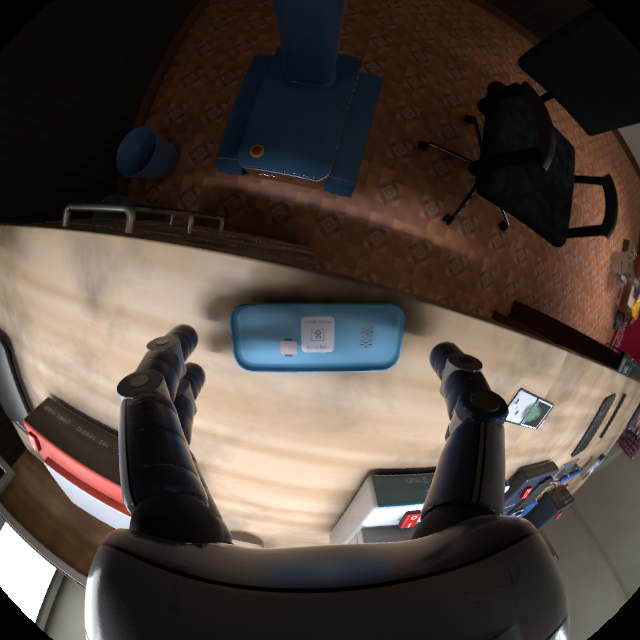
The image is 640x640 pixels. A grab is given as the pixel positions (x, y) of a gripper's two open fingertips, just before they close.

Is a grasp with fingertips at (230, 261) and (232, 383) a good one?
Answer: No

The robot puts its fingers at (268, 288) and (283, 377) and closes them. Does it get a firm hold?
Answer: Yes

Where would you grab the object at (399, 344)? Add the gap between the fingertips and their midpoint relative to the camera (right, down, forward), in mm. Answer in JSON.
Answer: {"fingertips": [[316, 382], [319, 282]], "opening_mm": 70, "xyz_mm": [-1, 10, 159]}

